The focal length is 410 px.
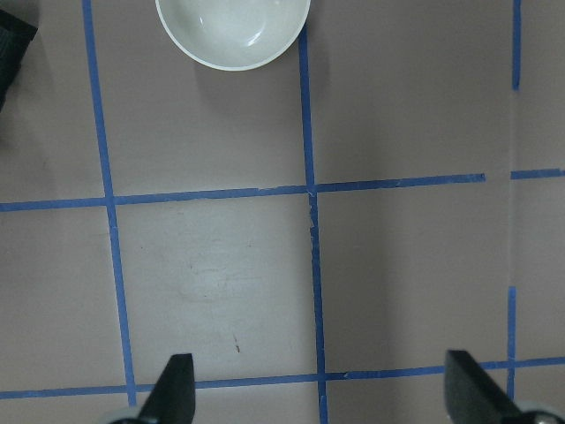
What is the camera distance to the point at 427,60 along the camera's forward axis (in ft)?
1.530

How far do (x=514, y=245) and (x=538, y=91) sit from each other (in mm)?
183

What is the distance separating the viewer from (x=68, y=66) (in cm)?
46.3

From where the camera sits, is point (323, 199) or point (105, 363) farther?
point (105, 363)

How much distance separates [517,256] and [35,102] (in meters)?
0.601

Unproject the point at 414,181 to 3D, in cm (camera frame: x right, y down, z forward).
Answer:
(14.8, -3.5, 49.2)

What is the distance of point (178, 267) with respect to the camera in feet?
1.664

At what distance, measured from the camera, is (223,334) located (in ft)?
1.717

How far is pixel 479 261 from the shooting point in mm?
510

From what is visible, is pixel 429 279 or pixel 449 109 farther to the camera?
pixel 429 279

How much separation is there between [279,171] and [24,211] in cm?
30.9

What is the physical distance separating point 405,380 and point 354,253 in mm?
185

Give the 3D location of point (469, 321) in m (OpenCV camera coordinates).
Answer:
(0.228, 0.140, 0.524)

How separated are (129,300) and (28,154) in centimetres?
21.0

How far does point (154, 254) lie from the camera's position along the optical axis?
0.504 m

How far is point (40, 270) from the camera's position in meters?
0.507

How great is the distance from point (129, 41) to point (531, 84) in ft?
1.502

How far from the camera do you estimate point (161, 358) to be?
0.526m

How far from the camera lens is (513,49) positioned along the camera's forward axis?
46.5 cm

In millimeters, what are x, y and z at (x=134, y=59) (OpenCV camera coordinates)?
(-174, -170, 463)
